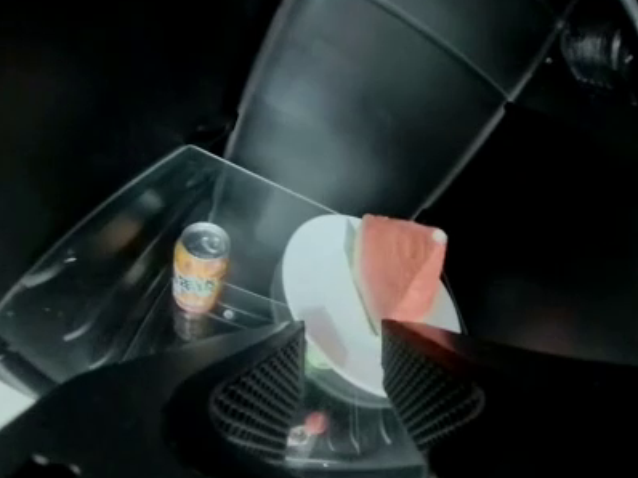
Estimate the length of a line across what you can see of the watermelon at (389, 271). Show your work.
True size ≈ 5.7 cm
Endpoints: (358, 266), (439, 279)
Size in the image = √((439 − 358)² + (279 − 266)²) = 82 px
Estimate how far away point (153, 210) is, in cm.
18.6
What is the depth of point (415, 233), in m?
0.157
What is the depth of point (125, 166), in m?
0.134
